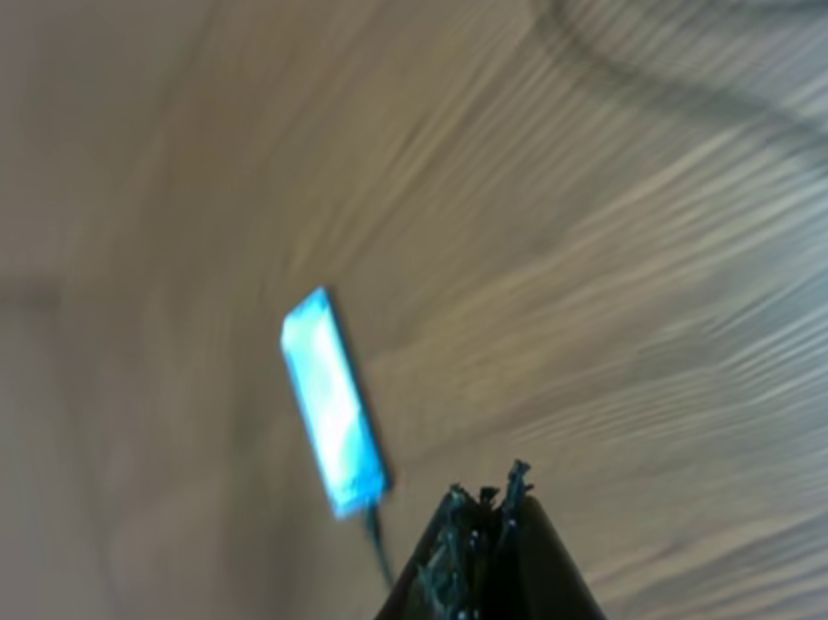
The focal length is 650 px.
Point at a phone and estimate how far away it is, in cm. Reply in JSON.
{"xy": [331, 401], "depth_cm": 48.8}
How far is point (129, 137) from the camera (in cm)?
73.2
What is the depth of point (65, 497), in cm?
90.2
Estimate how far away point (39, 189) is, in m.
0.764
